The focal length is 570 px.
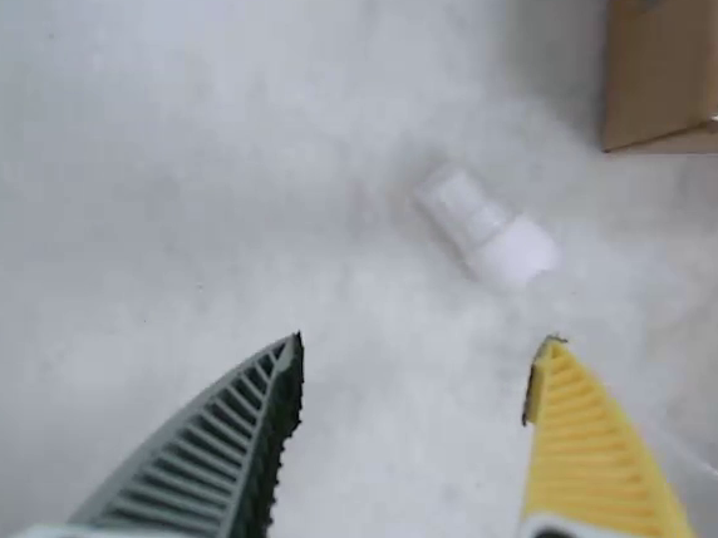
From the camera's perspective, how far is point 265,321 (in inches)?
7.03

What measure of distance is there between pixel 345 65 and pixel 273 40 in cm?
2.4

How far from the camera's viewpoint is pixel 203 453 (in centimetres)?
9.1

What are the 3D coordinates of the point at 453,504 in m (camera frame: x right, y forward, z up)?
(0.030, 0.183, -0.075)

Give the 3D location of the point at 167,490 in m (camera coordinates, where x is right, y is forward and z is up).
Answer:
(-0.028, 0.084, -0.033)

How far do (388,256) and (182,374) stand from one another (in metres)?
0.075

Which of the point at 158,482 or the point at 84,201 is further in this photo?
the point at 84,201

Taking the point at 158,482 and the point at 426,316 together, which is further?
the point at 426,316

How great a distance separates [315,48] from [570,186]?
89mm

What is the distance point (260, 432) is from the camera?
0.324 feet

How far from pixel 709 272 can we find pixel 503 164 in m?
0.072

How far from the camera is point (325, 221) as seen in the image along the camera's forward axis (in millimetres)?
177

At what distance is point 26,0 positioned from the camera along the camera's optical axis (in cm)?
17.3

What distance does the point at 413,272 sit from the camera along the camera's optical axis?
0.178 metres

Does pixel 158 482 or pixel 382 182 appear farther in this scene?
pixel 382 182

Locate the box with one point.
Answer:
[672,49]

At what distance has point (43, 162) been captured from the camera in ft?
0.575

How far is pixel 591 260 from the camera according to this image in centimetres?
17.8
